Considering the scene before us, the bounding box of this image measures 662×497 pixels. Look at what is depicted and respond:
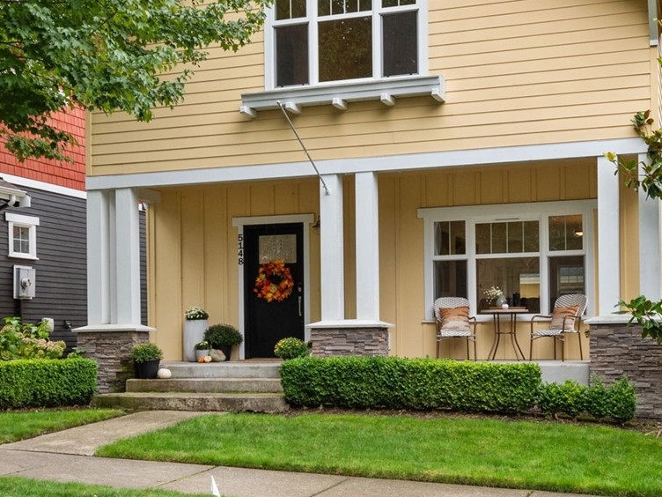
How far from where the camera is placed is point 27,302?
19231 mm

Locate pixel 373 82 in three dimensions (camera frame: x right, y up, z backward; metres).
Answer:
(0.55, 2.14, -13.44)

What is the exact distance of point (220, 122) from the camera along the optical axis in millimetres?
14354

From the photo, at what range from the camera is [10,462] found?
30.5 ft

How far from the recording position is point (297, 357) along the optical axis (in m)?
13.5

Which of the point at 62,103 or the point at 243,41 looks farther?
the point at 243,41

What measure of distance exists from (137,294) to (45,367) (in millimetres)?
1860

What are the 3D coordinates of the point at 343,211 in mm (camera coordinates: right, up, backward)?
(175, 517, -14389)

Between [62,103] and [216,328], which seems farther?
[216,328]

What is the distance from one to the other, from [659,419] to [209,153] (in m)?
6.76

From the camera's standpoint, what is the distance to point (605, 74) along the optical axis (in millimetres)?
12592

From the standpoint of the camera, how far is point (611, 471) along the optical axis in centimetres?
866

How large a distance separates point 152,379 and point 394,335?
337 centimetres

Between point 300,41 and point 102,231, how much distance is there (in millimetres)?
3850

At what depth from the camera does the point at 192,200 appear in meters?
15.9

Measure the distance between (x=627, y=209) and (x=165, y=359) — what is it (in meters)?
6.87

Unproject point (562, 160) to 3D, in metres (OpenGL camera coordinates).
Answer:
(2.93, 1.11, -13.25)

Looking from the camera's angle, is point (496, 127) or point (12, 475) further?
point (496, 127)

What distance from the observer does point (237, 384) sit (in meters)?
13.5

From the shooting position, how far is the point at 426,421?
1161 cm

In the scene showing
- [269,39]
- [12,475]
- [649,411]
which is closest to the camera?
[12,475]

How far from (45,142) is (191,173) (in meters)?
2.69

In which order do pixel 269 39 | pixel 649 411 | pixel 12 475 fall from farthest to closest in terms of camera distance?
pixel 269 39 → pixel 649 411 → pixel 12 475
